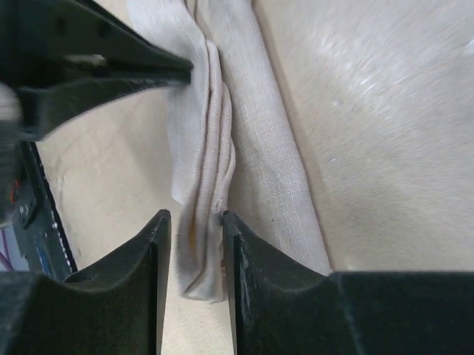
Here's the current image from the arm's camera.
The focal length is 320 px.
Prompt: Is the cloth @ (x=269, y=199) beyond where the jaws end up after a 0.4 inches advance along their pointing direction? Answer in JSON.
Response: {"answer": true}

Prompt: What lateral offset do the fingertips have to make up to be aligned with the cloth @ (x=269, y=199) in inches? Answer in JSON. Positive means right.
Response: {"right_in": 1.6}

